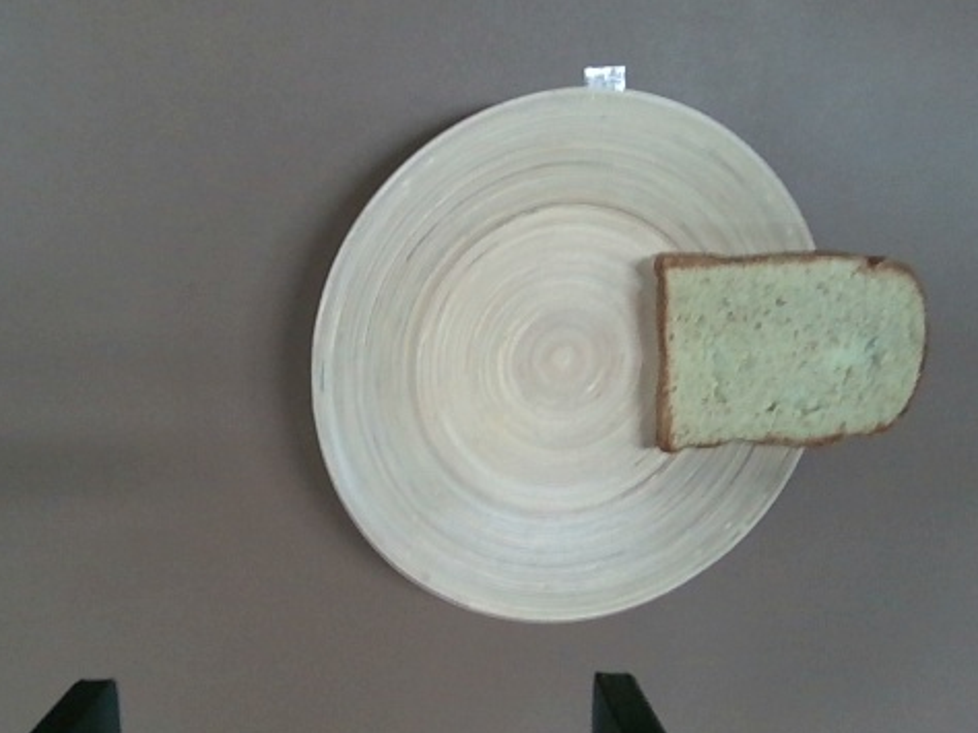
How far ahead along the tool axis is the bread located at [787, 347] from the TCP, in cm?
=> 29.2 cm
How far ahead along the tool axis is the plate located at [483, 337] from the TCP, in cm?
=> 30.5 cm
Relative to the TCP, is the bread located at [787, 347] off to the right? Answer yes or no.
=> yes
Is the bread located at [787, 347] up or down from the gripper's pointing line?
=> up
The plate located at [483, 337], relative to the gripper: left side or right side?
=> right
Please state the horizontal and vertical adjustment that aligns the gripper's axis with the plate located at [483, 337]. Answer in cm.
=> right: 5.2 cm, up: 6.5 cm
